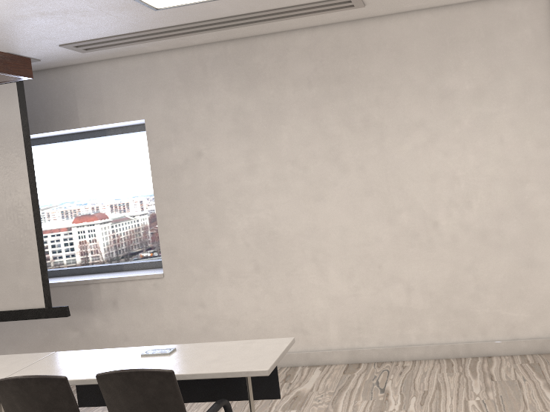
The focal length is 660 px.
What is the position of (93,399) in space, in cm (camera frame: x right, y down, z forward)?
(-110, 117, 407)

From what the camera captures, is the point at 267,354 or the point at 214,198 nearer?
the point at 267,354

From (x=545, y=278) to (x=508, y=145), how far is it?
1132 millimetres

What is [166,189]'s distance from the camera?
6048mm

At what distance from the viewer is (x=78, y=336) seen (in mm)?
6386

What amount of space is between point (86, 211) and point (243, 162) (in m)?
1.90

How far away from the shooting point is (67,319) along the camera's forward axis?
6.40 m

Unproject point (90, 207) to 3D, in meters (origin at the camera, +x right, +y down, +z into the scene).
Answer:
(-1.85, 0.01, 6.72)

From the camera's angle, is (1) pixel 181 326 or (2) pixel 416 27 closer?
(2) pixel 416 27

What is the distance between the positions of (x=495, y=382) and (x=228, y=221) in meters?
2.60

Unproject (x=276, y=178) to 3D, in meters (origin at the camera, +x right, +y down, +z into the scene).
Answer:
(0.01, -0.24, 5.78)

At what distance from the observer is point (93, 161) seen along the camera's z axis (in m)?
6.68

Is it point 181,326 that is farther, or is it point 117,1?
point 181,326

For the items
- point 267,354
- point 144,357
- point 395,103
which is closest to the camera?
point 267,354

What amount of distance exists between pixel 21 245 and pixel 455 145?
12.3 ft

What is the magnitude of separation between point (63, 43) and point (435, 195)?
3.24 metres

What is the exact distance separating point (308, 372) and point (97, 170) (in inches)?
115

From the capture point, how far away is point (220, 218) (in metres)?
5.94

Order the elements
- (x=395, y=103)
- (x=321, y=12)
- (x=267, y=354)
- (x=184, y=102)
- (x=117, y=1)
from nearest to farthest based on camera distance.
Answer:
(x=267, y=354), (x=117, y=1), (x=321, y=12), (x=395, y=103), (x=184, y=102)

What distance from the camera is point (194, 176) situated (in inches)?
235

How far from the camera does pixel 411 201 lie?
5.51m

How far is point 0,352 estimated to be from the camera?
6610 millimetres

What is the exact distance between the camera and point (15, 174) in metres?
5.69
